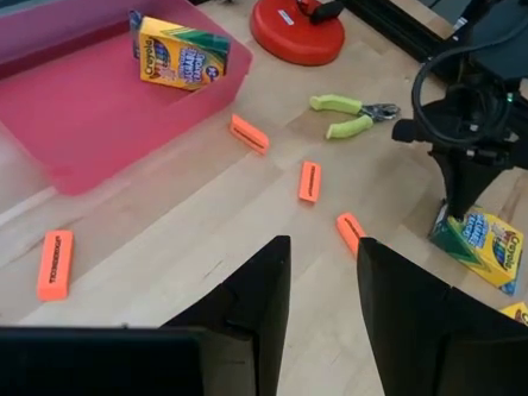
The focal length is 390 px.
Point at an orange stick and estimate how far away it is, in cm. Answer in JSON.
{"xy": [57, 246], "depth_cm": 33.5}
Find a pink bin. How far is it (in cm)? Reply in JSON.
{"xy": [41, 63], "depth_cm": 44.3}
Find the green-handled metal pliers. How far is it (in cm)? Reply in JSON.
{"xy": [376, 112], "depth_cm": 54.1}
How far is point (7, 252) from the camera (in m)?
0.330
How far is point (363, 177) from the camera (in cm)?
48.6
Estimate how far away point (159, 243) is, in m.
0.371
